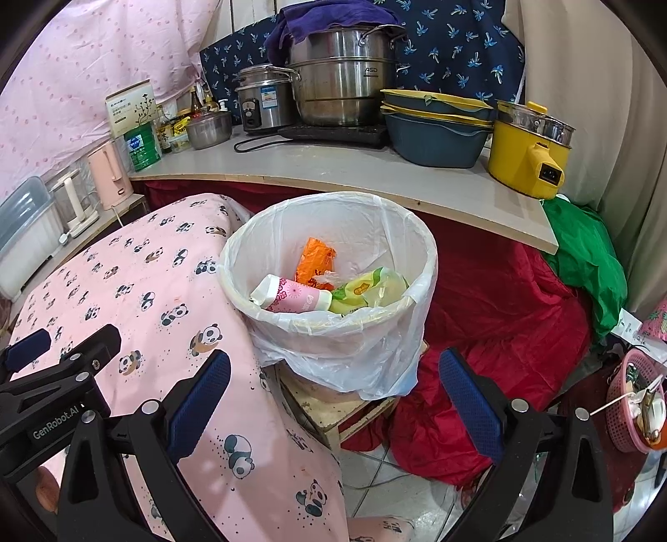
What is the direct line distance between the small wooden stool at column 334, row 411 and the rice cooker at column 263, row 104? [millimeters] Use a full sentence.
In the real scene, the small wooden stool at column 334, row 411 and the rice cooker at column 263, row 104 are separated by 858 millimeters, point to point.
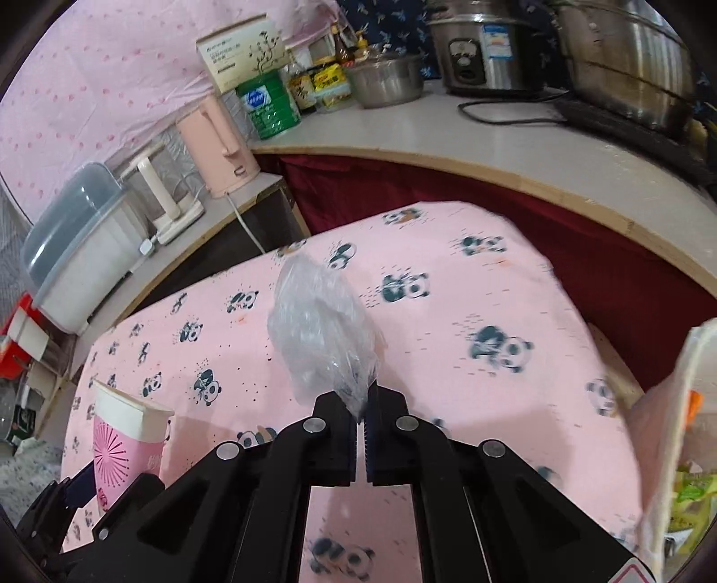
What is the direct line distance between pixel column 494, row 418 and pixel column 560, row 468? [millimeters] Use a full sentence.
In the real scene, pixel column 494, row 418 and pixel column 560, row 468 are separated by 49 millimeters, point to point.
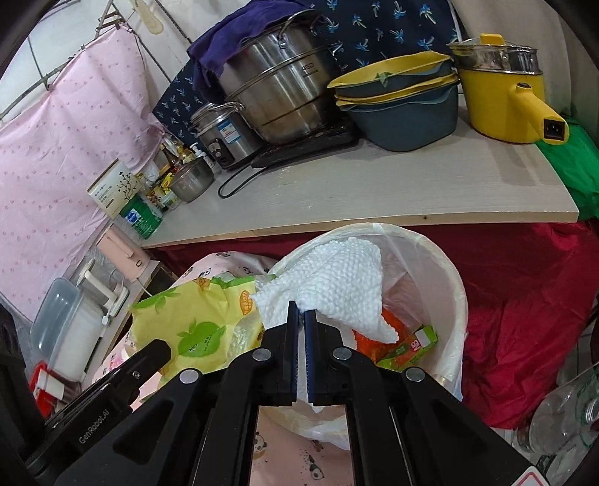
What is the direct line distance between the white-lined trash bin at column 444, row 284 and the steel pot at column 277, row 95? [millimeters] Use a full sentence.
In the real scene, the white-lined trash bin at column 444, row 284 and the steel pot at column 277, row 95 are separated by 458 millimeters, point to point.
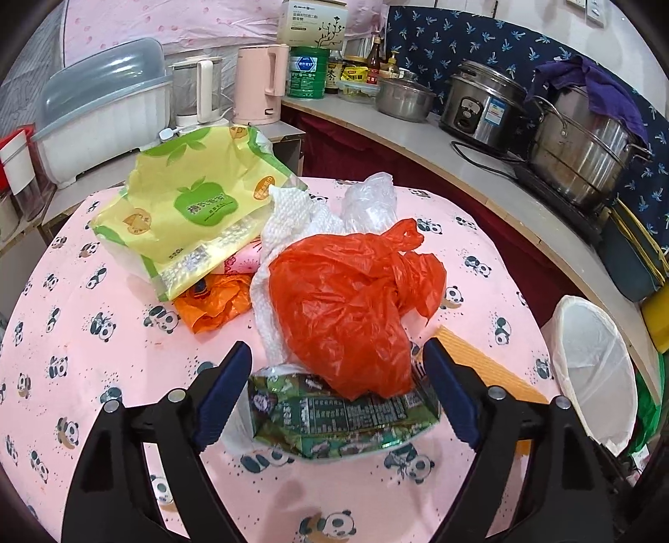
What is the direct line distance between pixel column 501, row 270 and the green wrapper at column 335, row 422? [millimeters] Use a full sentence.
In the real scene, pixel column 501, row 270 and the green wrapper at column 335, row 422 are separated by 269 millimeters, point to point.
